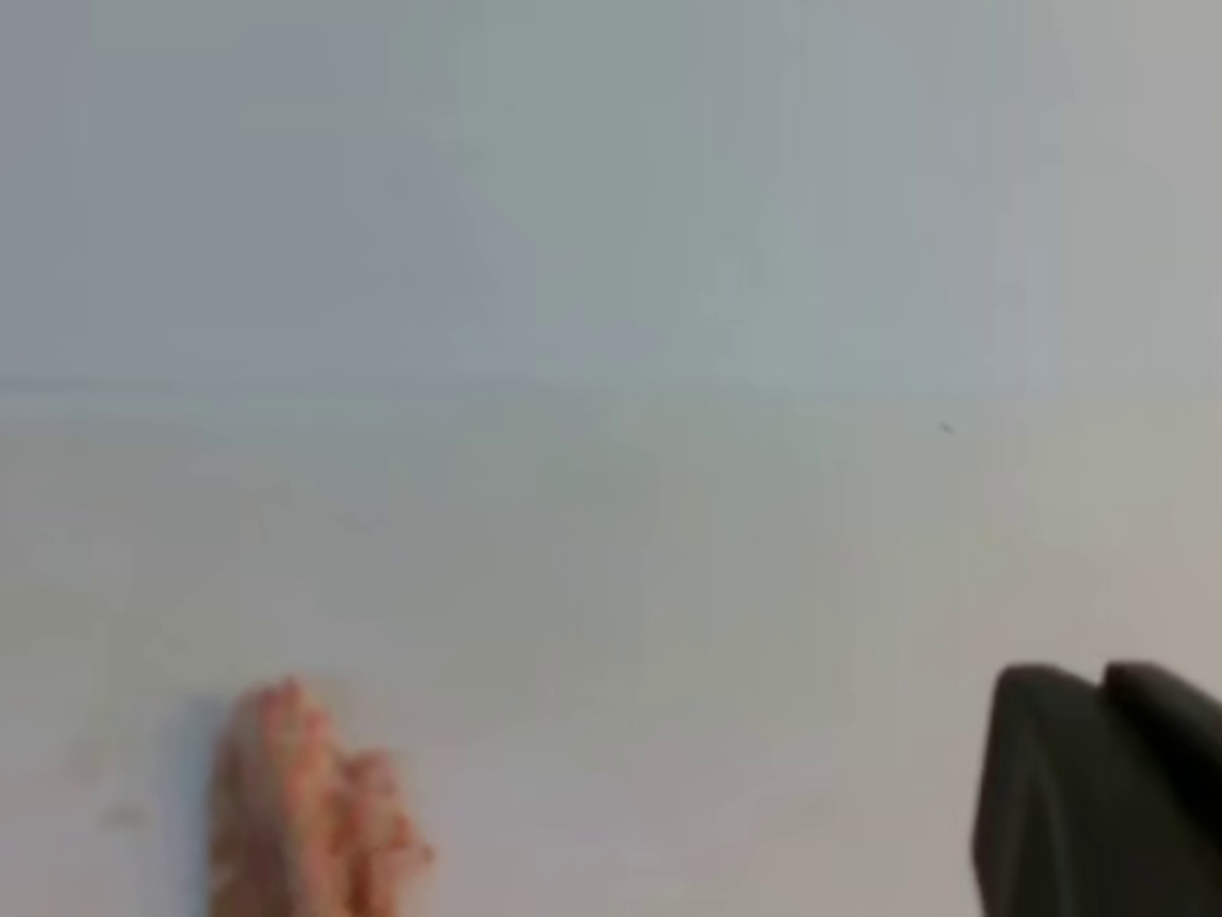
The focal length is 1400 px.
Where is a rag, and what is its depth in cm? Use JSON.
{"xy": [308, 825], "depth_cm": 43.2}
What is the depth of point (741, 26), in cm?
55.7
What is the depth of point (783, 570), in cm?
55.6
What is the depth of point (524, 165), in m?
0.58
